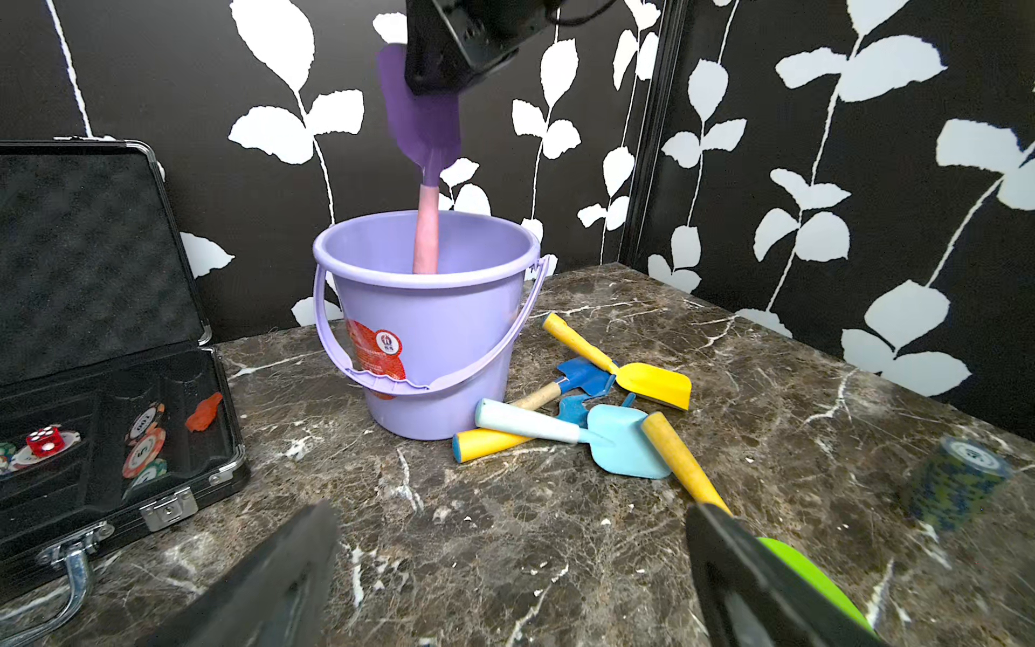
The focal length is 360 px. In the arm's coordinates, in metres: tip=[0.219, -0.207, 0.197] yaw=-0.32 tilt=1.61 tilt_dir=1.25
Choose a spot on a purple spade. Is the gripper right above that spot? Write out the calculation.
Purple spade: at (426, 129)
Where the gripper would land: below the picture
Gap right in the picture ~ -0.075 m
Gap up in the picture ~ 0.277 m
Picture right, in the arm's axes = (cos(yaw), sin(yaw)) = (cos(-0.32), sin(-0.32)) = (0.949, -0.315)
Picture up, in the arm's axes = (-sin(yaw), cos(yaw)) = (0.315, 0.949)
Move = gap right * picture right + gap up * picture up = -0.075 * (0.949, -0.315) + 0.277 * (0.315, 0.949) = (0.016, 0.286) m
New position = tip + move = (0.219, -0.207) + (0.016, 0.286) = (0.235, 0.079) m
Distance to move = sqrt(0.016**2 + 0.286**2) = 0.286 m
Lined up (within 0.02 m)? 0.286 >= 0.02, so no
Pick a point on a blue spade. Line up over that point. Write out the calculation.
Blue spade: at (582, 376)
Where the gripper would land: below the picture
Gap right in the picture ~ 0.105 m
Gap up in the picture ~ 0.321 m
Picture right, in the arm's axes = (cos(yaw), sin(yaw)) = (cos(-0.32), sin(-0.32)) = (0.949, -0.315)
Picture up, in the arm's axes = (-sin(yaw), cos(yaw)) = (0.315, 0.949)
Move = gap right * picture right + gap up * picture up = 0.105 * (0.949, -0.315) + 0.321 * (0.315, 0.949) = (0.201, 0.272) m
New position = tip + move = (0.219, -0.207) + (0.201, 0.272) = (0.420, 0.065) m
Distance to move = sqrt(0.201**2 + 0.272**2) = 0.338 m
Already lined up (within 0.02 m)? 0.338 >= 0.02, so no
